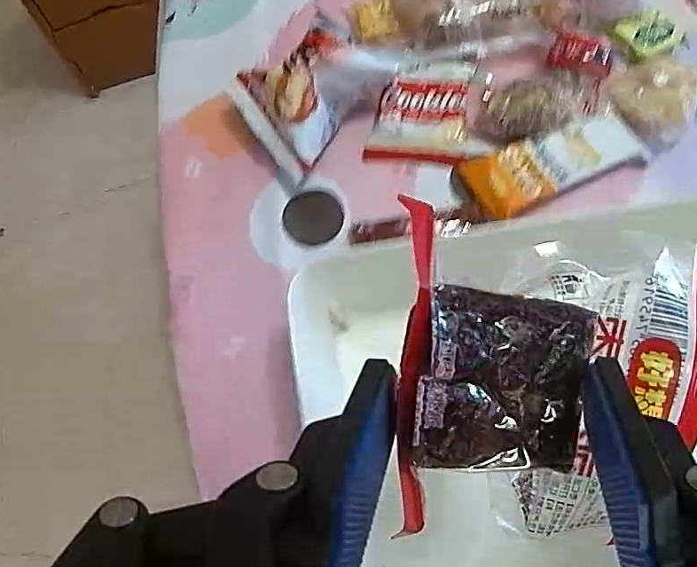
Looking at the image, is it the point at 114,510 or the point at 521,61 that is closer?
the point at 114,510

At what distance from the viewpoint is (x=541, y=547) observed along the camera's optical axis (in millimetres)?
274

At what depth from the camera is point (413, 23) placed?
0.358 m

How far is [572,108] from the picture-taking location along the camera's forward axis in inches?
13.09

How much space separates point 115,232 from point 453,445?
3.874ft

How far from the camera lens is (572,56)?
0.335 m

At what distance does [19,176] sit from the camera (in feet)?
4.101

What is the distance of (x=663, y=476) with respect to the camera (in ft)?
0.228

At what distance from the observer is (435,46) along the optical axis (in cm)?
35.6

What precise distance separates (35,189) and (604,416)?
1447mm

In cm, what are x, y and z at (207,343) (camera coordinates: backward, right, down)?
(-34.3, -9.2, 3.9)

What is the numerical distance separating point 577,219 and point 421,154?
0.471 feet

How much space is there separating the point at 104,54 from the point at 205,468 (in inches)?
46.29

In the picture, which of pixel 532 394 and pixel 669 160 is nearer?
pixel 532 394

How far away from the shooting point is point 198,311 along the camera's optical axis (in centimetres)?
35.0

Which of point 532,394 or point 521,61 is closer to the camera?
point 532,394

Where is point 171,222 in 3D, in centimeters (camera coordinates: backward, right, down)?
(-37.2, -12.7, -4.0)
